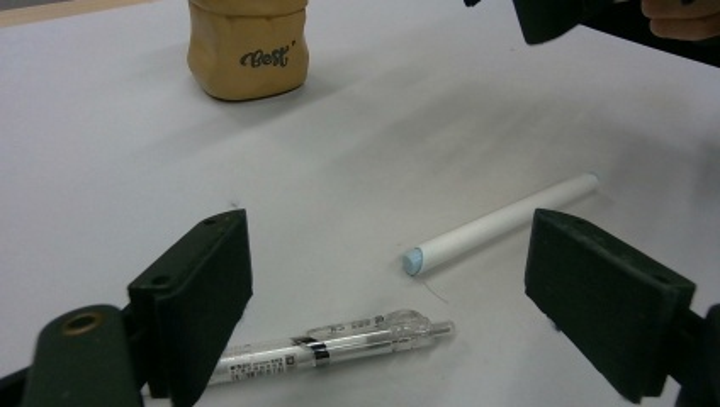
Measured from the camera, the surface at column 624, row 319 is 2.7 inches away.
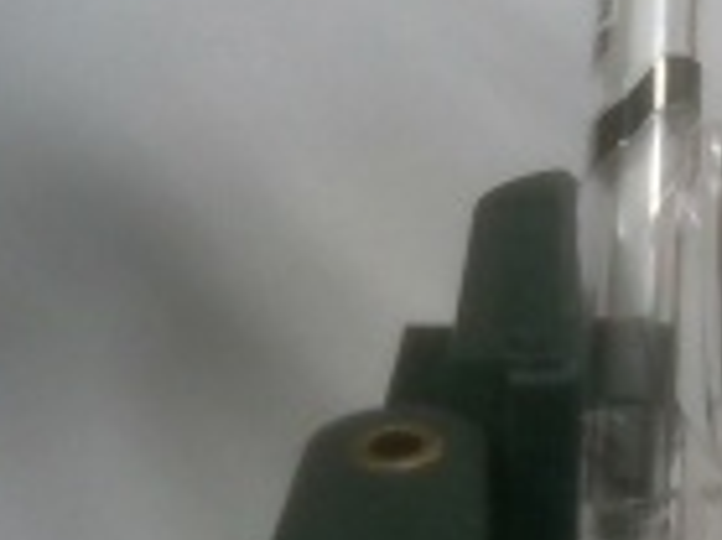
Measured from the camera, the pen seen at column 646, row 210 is 3.4 inches away.
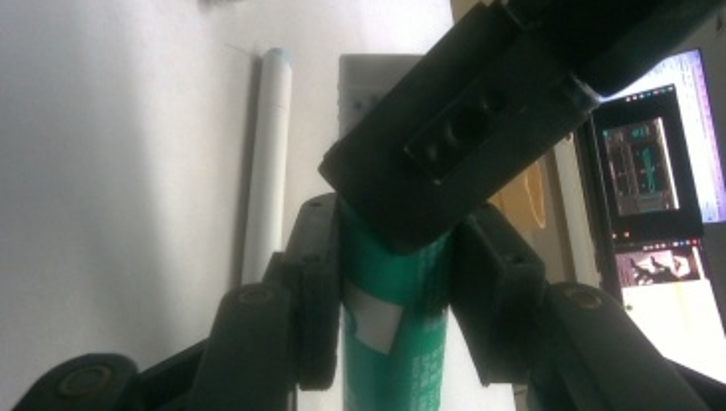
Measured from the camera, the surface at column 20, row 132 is 3.8 inches away.
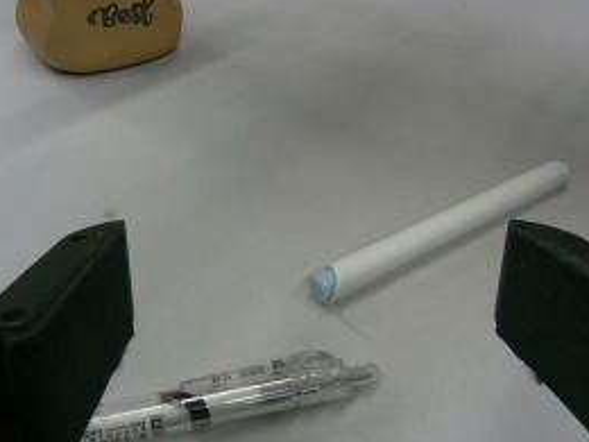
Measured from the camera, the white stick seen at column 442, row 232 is 7.8 inches away.
